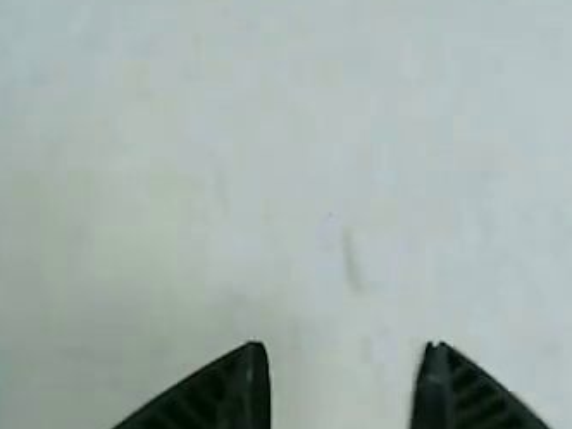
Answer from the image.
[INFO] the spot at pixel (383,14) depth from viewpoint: 0.241 m.
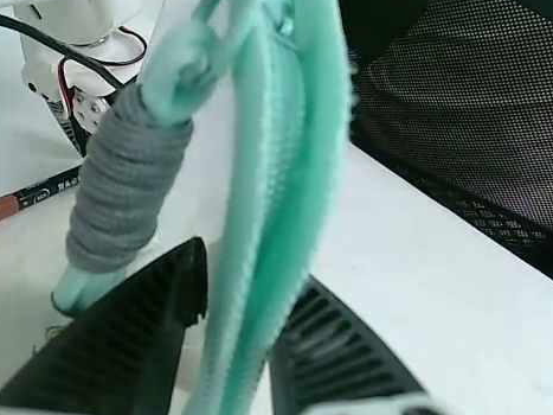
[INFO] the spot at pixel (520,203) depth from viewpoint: 0.673 m.
